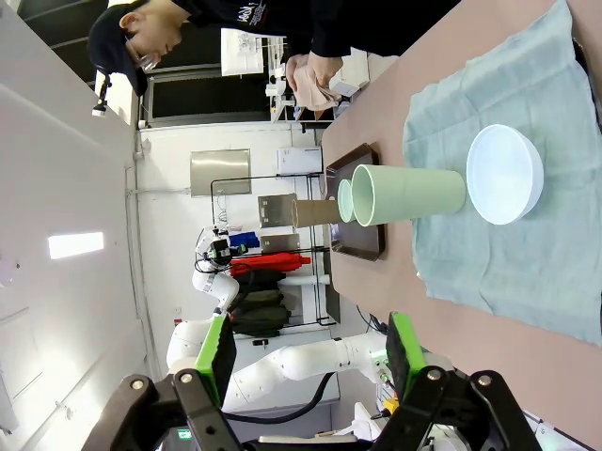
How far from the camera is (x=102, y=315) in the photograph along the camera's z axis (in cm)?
271.9

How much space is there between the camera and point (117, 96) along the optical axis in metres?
3.602

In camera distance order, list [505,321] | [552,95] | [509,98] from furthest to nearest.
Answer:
[505,321]
[509,98]
[552,95]

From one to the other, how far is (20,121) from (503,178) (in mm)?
2425

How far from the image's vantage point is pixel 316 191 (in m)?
4.621

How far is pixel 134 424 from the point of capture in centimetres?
8.0

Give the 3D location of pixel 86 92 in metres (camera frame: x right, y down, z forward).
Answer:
(-1.993, -1.274, 2.469)

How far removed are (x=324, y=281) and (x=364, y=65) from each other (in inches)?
111.13

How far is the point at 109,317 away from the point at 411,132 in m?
3.296

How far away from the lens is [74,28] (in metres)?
3.506

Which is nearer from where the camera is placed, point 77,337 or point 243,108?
point 77,337

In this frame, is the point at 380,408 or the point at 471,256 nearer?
the point at 471,256

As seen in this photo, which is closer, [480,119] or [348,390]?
[480,119]

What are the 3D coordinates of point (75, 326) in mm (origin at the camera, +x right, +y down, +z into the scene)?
(-1797, 733, 2180)

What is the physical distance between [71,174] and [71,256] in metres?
0.675

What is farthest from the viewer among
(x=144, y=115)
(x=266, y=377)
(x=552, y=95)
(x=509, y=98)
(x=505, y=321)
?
(x=144, y=115)

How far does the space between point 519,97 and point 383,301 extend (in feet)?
1.953

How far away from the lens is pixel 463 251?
0.487m

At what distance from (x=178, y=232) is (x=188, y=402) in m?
4.455

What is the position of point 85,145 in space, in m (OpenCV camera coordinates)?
(-1.992, -0.793, 2.572)

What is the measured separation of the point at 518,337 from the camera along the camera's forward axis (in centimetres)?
38.1

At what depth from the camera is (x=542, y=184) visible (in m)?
0.293

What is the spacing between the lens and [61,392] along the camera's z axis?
1735 mm
